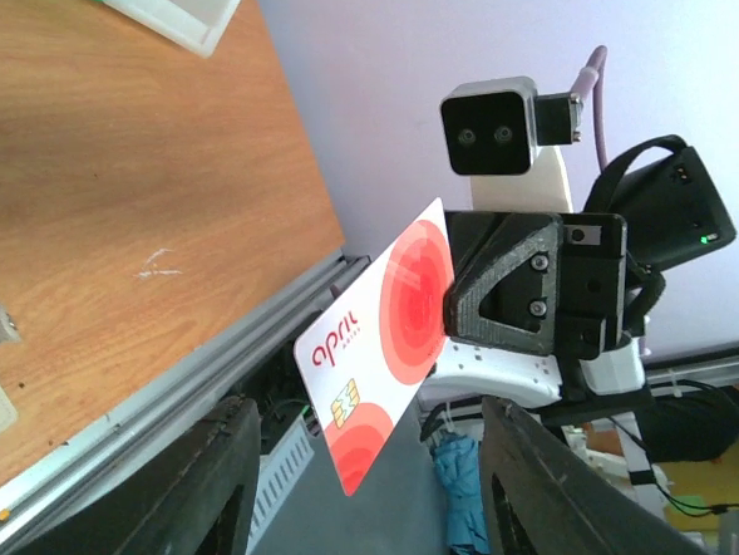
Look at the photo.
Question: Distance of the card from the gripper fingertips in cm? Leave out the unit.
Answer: 4

